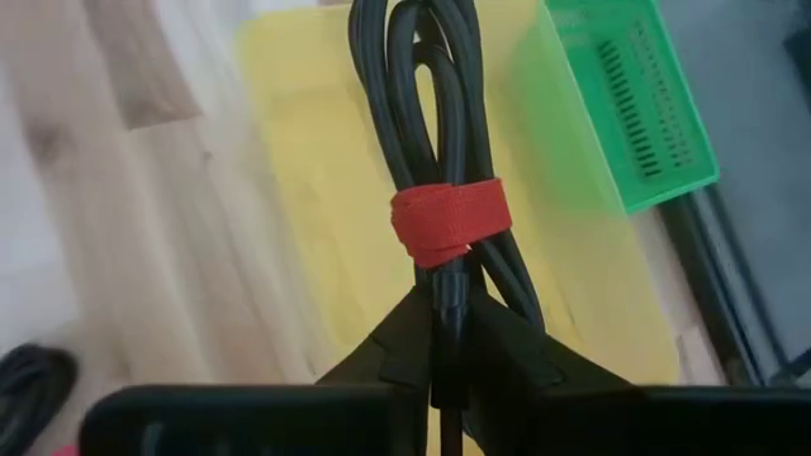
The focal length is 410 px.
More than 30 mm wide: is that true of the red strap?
nope
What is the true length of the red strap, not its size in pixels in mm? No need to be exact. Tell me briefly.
Around 24 mm long.
